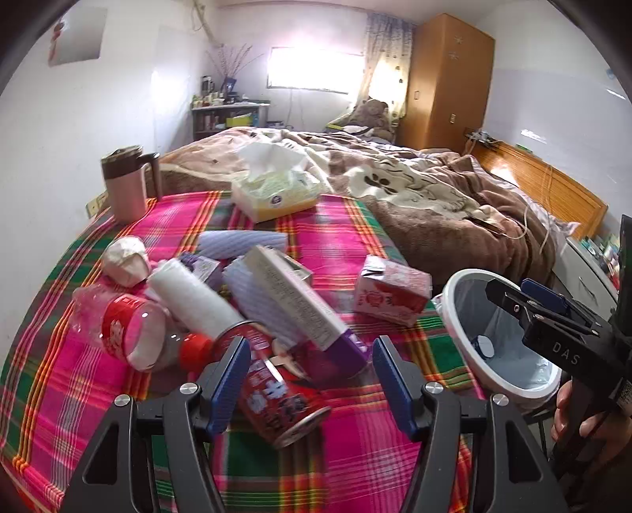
What's farther from the viewpoint: the point at (x=324, y=94) or the point at (x=277, y=393)?
=> point at (x=324, y=94)
What's farther from the viewpoint: the point at (x=458, y=371) or the point at (x=456, y=439)?
=> point at (x=458, y=371)
What's farther from the viewpoint: the point at (x=202, y=146) or the point at (x=482, y=121)?
=> point at (x=482, y=121)
Estimate depth: the point at (x=412, y=139). Report lengths in cm.
=> 192.1
From the point at (x=202, y=146), how far is the point at (x=324, y=94), in cm?
=> 198.0
